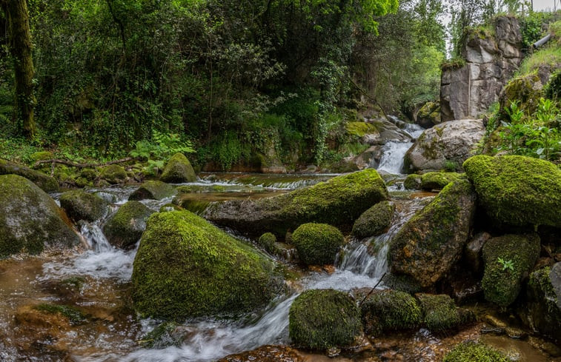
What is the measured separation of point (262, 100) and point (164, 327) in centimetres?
1166

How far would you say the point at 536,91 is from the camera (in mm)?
7656

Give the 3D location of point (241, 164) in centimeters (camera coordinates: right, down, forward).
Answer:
(-163, -69, 1349)

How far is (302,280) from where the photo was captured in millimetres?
4031

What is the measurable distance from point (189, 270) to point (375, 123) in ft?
56.7

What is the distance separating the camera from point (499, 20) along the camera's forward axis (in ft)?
58.9

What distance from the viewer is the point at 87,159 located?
10422mm

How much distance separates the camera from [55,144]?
35.1ft

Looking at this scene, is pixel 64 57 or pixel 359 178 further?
pixel 64 57

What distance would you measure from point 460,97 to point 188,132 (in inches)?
586

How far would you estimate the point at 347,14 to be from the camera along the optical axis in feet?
45.6

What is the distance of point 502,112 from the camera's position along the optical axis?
26.8 feet

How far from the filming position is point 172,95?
12703 mm

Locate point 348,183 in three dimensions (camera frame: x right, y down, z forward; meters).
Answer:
(1.11, 0.04, 5.19)

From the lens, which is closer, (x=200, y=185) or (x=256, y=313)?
(x=256, y=313)

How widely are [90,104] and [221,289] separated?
36.1ft

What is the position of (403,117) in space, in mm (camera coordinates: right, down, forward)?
(10128, -5247, 26188)

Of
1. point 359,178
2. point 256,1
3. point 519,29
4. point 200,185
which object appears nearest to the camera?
point 359,178

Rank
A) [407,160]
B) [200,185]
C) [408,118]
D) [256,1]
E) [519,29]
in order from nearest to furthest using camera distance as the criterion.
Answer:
[200,185] < [407,160] < [256,1] < [519,29] < [408,118]

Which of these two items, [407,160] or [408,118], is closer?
[407,160]

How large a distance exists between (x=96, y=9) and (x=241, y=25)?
5.28 meters

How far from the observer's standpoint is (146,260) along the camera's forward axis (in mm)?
3611

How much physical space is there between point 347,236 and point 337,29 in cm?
1216
